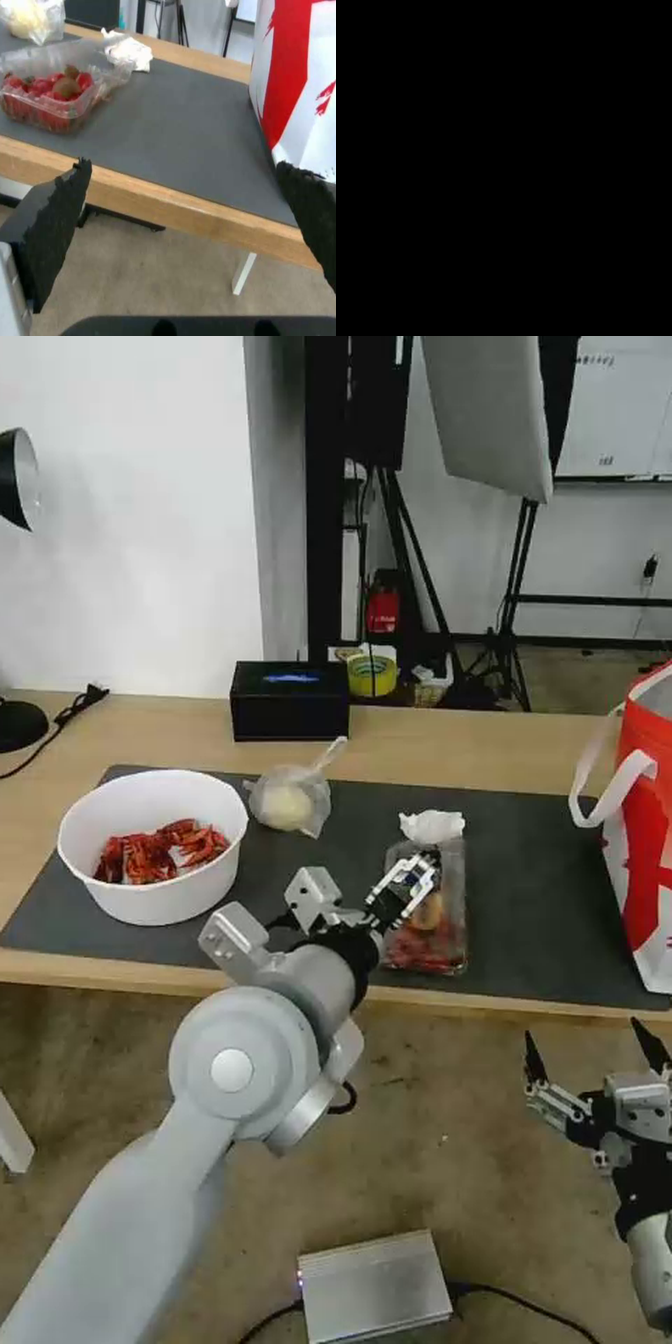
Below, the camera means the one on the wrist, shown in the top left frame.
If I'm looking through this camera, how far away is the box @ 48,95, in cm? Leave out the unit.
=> 22.4
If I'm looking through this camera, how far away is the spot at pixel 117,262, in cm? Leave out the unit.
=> 104.4
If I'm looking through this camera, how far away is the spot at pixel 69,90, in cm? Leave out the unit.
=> 23.5
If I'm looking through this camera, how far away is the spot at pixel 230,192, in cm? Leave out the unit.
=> 23.5
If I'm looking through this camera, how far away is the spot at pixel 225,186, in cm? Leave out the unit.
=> 24.1
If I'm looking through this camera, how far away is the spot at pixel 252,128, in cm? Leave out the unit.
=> 36.7
